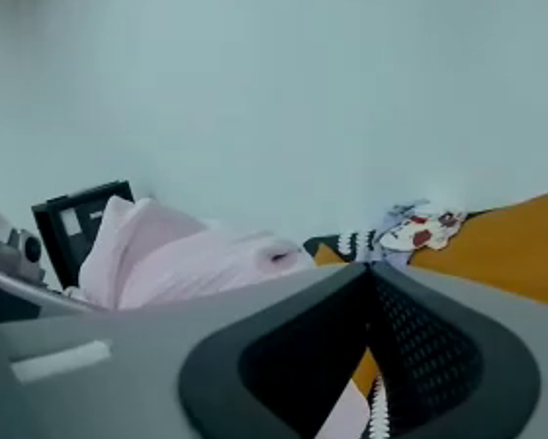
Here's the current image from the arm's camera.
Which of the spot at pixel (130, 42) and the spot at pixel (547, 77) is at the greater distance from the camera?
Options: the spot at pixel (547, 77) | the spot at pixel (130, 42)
the spot at pixel (130, 42)
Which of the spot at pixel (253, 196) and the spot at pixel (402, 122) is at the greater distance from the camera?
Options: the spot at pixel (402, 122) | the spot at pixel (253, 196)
the spot at pixel (253, 196)
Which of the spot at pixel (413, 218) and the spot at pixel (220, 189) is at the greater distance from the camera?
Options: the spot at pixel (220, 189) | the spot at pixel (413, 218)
the spot at pixel (220, 189)
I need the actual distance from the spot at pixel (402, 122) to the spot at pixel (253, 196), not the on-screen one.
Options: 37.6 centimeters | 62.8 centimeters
62.8 centimeters
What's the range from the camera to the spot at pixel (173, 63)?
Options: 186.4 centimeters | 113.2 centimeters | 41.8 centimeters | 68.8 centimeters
113.2 centimeters
